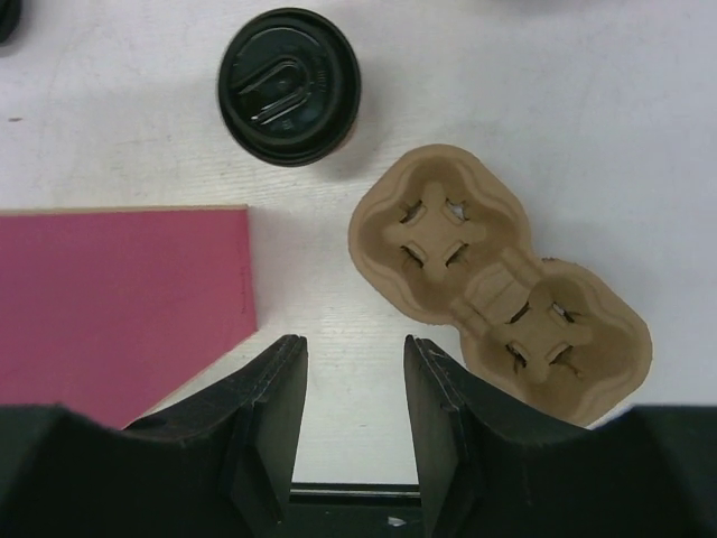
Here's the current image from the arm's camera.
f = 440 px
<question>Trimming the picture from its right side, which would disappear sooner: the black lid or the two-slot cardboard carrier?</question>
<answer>the two-slot cardboard carrier</answer>
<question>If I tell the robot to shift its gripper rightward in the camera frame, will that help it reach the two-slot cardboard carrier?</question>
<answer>yes</answer>
